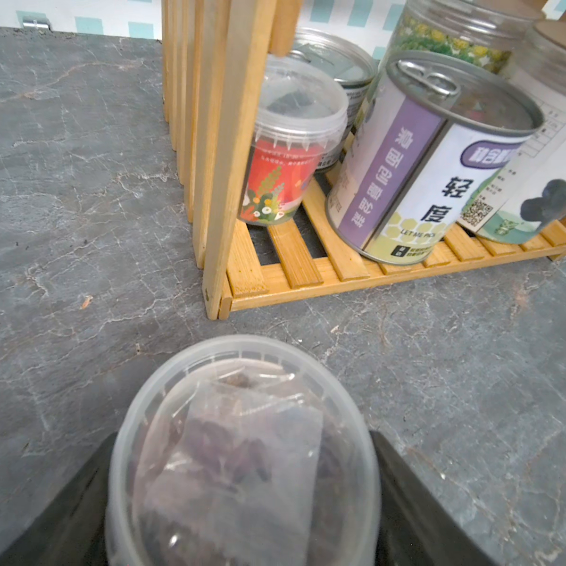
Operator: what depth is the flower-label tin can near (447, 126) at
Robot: 5 inches
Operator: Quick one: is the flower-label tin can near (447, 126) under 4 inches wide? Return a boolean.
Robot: True
